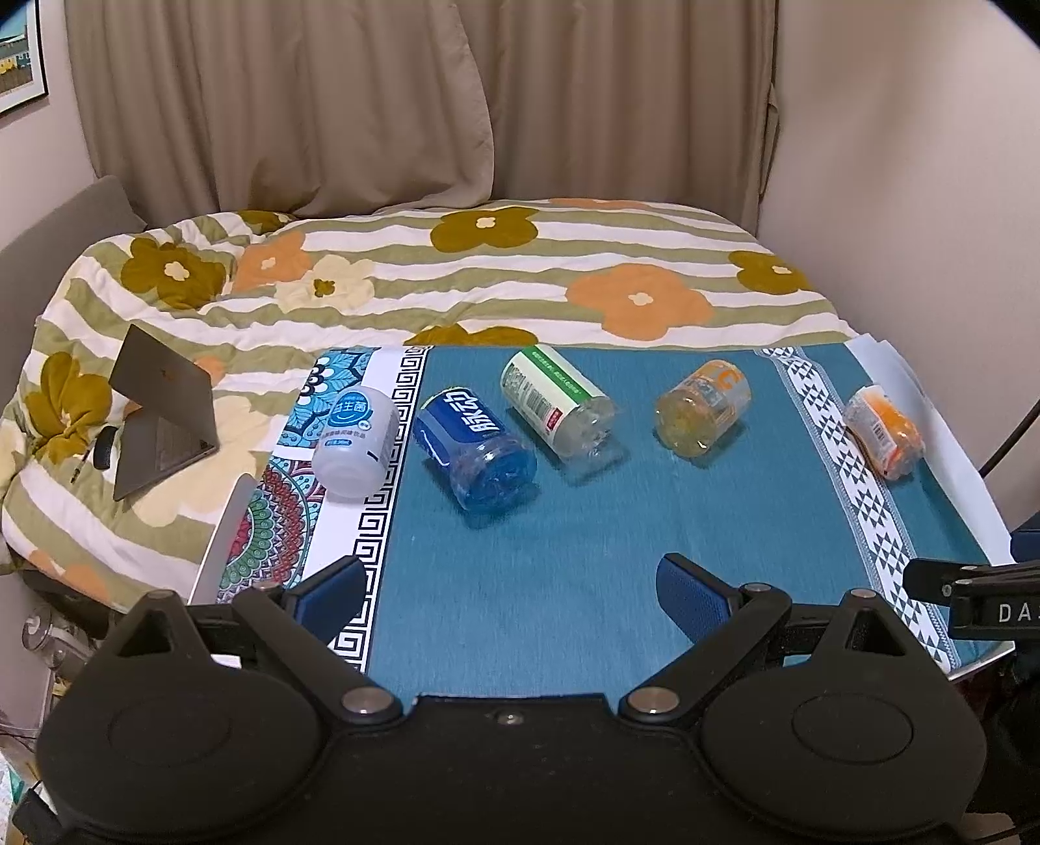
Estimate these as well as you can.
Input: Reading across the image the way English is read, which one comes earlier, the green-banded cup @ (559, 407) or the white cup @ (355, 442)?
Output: The white cup
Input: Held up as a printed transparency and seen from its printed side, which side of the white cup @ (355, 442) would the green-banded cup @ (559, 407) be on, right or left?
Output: Right
